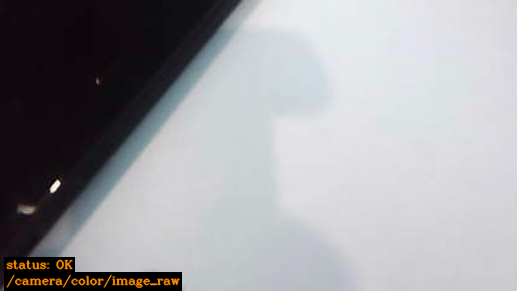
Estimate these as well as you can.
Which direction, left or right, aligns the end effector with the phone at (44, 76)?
left
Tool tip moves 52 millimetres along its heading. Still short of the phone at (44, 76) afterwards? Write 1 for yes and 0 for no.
1
